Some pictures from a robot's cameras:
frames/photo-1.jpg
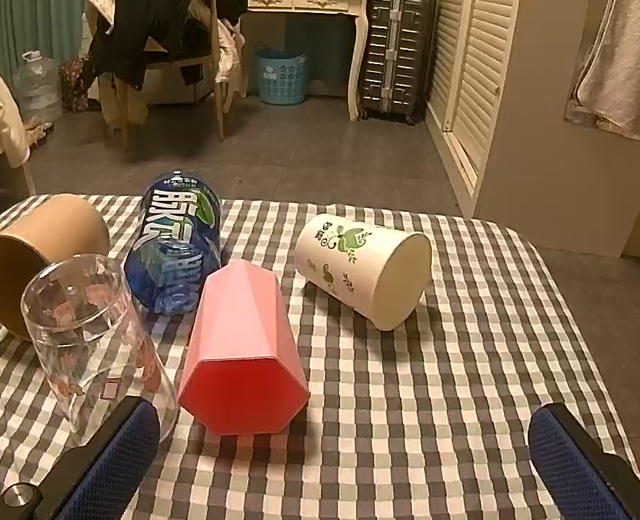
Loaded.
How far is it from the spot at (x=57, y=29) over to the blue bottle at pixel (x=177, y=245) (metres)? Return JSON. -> {"estimate_m": 3.45}
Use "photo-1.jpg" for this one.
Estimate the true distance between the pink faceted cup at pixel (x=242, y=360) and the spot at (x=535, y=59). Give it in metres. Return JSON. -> {"estimate_m": 1.20}
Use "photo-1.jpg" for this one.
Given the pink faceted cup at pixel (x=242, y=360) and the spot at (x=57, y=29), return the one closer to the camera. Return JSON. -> {"estimate": "pink faceted cup at pixel (x=242, y=360)"}
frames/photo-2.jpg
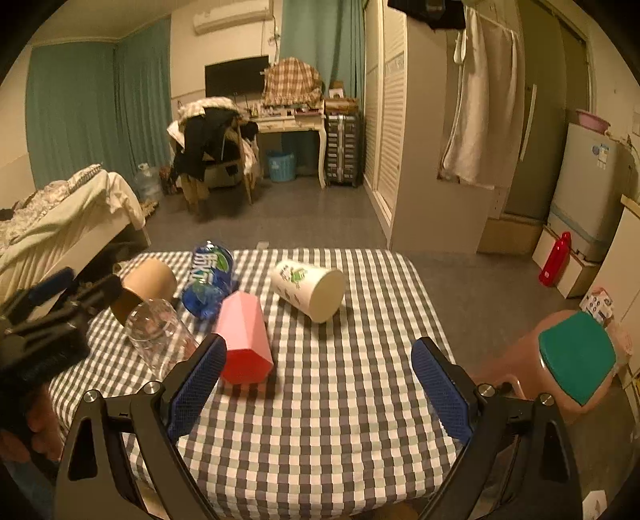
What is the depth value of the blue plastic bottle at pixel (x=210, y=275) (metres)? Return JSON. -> {"estimate_m": 0.29}
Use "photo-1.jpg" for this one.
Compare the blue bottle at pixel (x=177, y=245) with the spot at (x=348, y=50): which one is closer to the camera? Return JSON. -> {"estimate": "blue bottle at pixel (x=177, y=245)"}
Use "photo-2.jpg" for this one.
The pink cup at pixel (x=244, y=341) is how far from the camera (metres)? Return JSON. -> {"estimate_m": 0.22}
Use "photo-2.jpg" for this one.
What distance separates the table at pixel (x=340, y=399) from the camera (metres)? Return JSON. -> {"estimate_m": 0.23}
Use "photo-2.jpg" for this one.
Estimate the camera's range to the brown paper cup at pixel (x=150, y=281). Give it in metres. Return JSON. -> {"estimate_m": 0.28}
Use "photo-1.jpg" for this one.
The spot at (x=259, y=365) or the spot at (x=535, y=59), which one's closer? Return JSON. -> {"estimate": "spot at (x=259, y=365)"}
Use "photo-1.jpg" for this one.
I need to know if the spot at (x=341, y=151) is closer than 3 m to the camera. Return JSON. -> {"estimate": true}
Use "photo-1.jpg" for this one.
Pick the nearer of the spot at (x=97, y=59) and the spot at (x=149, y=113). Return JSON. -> {"estimate": "spot at (x=97, y=59)"}
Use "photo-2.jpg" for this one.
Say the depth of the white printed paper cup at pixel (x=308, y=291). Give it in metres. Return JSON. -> {"estimate_m": 0.28}
